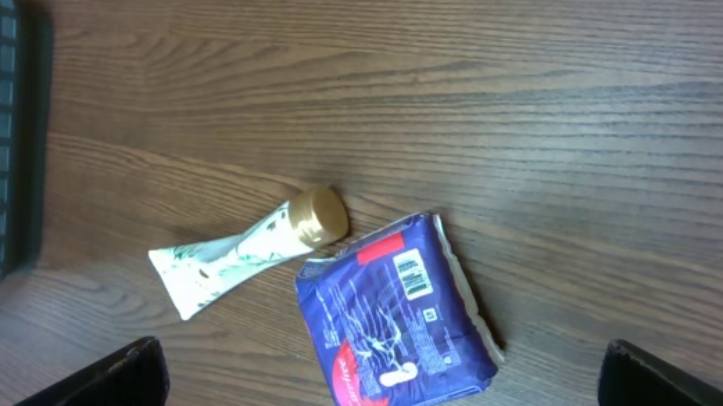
axial distance tip to the purple pack at (404, 345):
0.173 m
lateral move to align with the purple pack at (404, 345):
right 0.016 m
